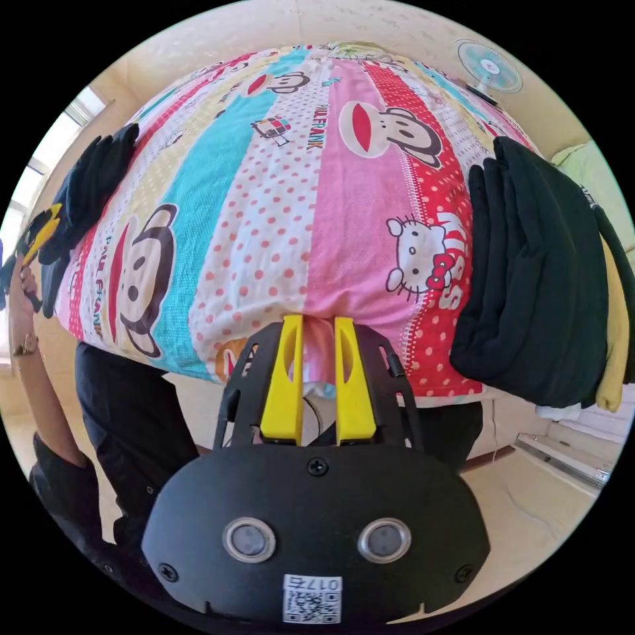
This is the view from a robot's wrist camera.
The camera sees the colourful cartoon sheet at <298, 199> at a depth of 214mm.
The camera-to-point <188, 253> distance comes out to 206mm.
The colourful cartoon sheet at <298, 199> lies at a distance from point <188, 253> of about 165mm.
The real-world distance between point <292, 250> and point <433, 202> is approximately 214mm.
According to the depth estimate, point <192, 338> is 203mm from the camera.
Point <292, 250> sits 203mm from the camera.
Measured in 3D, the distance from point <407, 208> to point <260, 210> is 198mm.
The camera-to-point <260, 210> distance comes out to 212mm.
